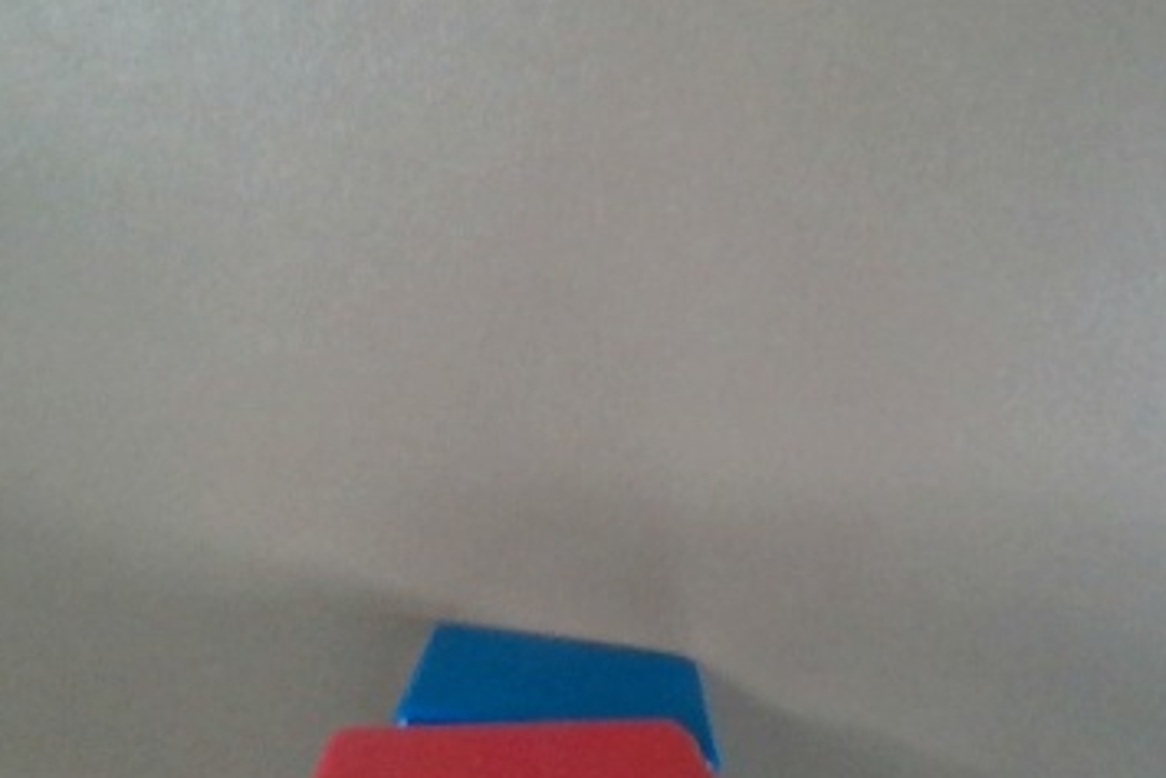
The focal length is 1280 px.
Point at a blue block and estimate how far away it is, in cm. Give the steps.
Position in the image: (481, 674)
Endpoints: (414, 671), (704, 711)
Size in pixels = sqrt((704 - 414)^2 + (711 - 671)^2) = 293 px
Actual size: about 4.9 cm
Distance = focal length * actual size / size in pixels = 1280 * 4.9 / 293 = 21.4 cm
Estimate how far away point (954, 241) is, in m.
0.228
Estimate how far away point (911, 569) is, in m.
0.235
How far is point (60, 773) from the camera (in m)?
0.236
